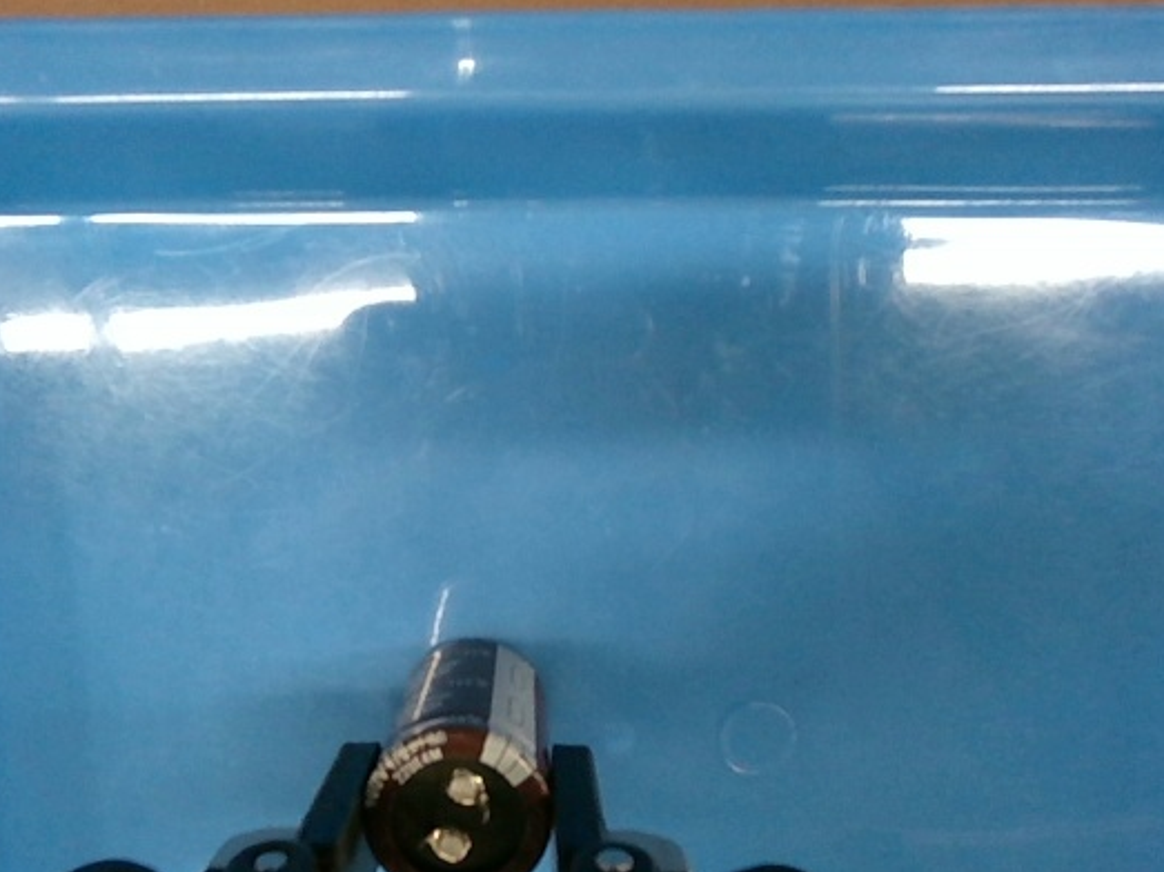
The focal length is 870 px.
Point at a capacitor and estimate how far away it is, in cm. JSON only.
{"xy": [457, 786], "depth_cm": 13.6}
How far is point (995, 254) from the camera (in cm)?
16.4
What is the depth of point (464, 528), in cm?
17.5
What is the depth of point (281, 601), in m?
0.18
